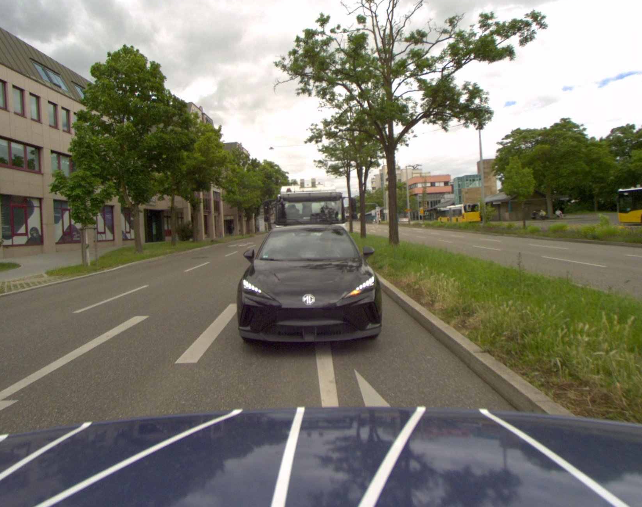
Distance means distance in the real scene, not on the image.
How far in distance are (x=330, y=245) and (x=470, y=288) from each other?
9.35 feet

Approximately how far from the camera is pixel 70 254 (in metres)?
22.1

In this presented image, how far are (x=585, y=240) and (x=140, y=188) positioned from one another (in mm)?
24491

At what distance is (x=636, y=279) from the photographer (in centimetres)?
918

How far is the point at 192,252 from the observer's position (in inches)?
863

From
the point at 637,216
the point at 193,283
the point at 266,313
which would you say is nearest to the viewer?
the point at 266,313

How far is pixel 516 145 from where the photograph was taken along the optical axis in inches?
1846

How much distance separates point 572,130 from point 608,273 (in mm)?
42141

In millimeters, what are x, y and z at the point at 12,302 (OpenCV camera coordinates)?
(-7423, 1176, 8221)

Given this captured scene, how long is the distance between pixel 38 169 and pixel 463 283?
85.1 ft

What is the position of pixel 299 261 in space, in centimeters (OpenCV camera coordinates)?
(-42, 12, 653)

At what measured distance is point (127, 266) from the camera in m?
14.5

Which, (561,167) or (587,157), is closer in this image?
(587,157)

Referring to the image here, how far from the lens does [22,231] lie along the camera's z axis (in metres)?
20.5

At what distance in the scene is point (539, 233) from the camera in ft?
81.0

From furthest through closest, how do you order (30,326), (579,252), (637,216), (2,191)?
(637,216), (2,191), (579,252), (30,326)

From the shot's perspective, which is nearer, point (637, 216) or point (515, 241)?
point (515, 241)

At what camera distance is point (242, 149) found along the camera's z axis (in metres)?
52.6

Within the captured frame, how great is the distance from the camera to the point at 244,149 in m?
60.6

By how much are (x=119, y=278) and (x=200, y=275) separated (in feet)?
9.05

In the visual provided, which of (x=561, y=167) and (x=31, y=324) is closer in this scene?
(x=31, y=324)

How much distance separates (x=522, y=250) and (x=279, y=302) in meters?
16.3

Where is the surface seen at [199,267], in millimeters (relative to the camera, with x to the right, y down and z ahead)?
(-5031, 561, 14399)
